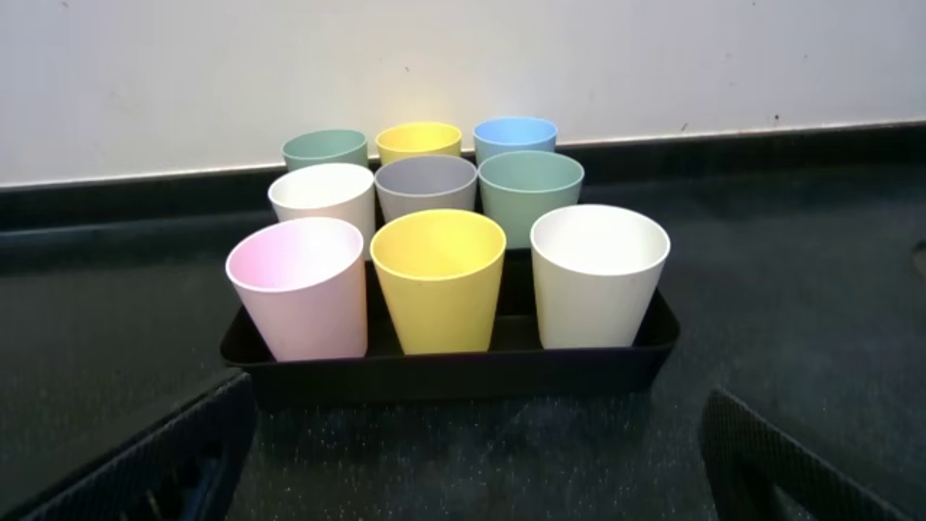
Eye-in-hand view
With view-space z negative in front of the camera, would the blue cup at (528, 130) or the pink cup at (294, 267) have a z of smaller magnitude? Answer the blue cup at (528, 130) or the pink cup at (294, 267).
The pink cup.
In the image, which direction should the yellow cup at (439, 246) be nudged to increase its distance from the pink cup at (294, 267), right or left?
Right.
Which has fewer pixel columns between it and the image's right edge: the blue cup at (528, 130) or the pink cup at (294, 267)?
The blue cup.
